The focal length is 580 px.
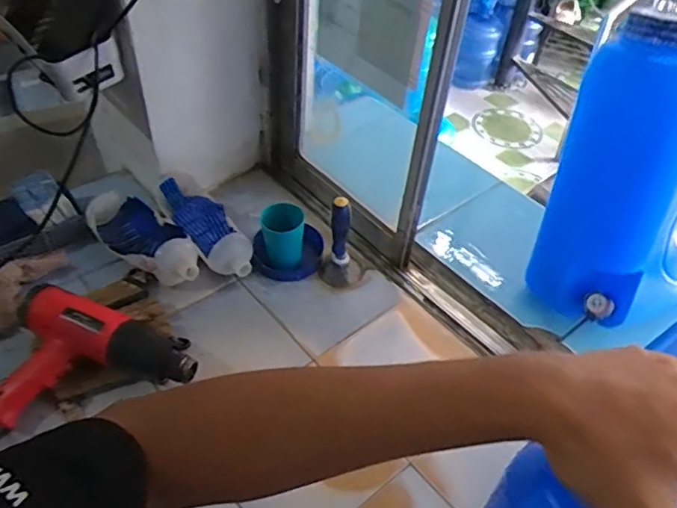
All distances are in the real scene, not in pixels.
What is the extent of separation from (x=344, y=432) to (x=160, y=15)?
807mm

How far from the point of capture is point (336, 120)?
111.2 cm

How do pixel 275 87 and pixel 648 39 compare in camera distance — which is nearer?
pixel 648 39

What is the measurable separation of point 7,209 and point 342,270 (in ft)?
1.93

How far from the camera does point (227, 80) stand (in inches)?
44.74

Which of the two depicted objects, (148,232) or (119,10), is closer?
(119,10)

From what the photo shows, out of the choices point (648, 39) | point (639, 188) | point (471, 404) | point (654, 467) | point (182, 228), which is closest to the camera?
point (654, 467)

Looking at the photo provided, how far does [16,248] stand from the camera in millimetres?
990

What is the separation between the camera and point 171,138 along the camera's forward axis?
1.15 meters

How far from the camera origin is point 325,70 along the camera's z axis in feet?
3.50

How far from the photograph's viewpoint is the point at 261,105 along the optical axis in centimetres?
117.0

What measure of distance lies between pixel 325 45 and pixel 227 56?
0.21 m

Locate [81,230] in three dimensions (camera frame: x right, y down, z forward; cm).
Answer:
(-46.3, -4.2, 104.4)

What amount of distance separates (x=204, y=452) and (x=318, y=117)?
87.8 centimetres

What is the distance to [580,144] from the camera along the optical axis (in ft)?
2.74

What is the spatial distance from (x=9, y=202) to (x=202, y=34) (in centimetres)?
44.6

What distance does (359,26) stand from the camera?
2.934 ft

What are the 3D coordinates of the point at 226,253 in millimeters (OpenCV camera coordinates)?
(-186, -1, 960)

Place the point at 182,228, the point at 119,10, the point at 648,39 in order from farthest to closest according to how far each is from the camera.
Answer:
the point at 182,228 → the point at 119,10 → the point at 648,39

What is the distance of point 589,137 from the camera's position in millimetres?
822

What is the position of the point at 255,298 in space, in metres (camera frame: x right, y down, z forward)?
(-0.139, 0.074, 0.971)

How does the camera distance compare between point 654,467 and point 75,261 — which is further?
point 75,261

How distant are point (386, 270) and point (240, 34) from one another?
513 mm
